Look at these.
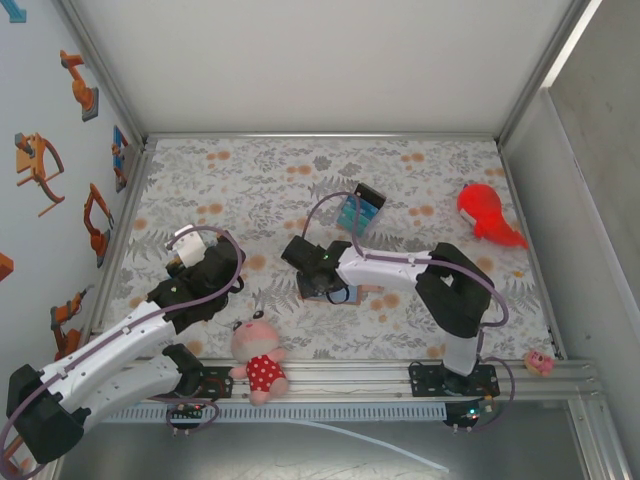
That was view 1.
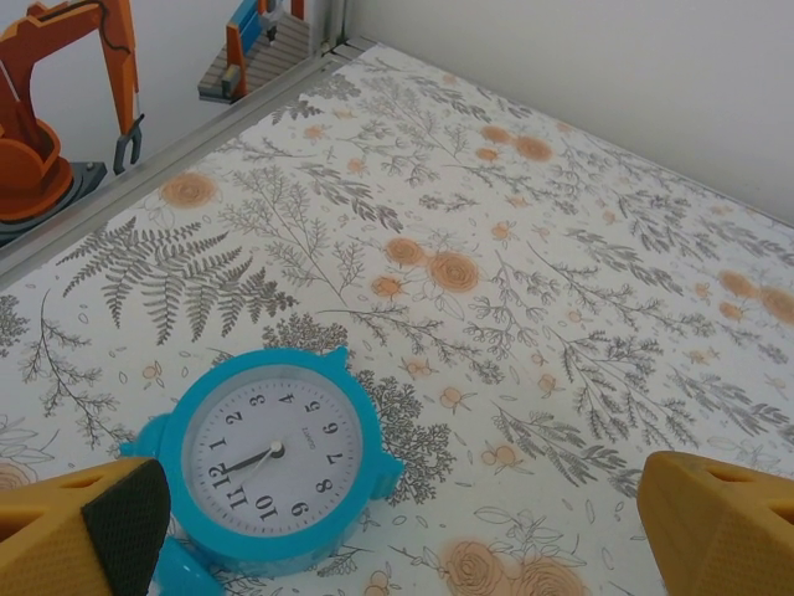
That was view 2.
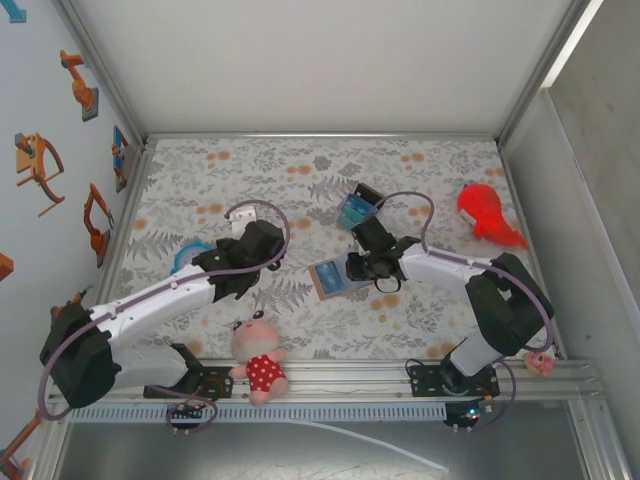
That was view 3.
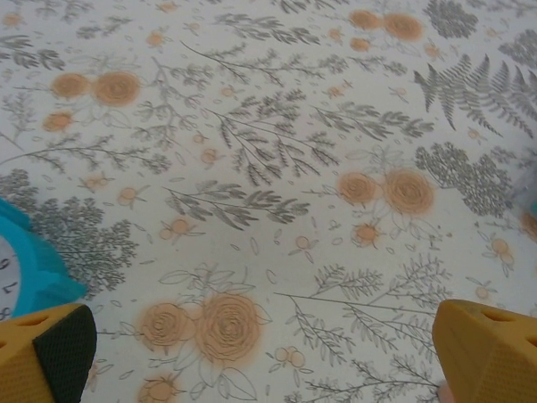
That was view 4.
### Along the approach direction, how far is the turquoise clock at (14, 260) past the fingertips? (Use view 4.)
102 millimetres.

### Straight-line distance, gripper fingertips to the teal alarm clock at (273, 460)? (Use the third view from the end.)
I estimate 170 millimetres.

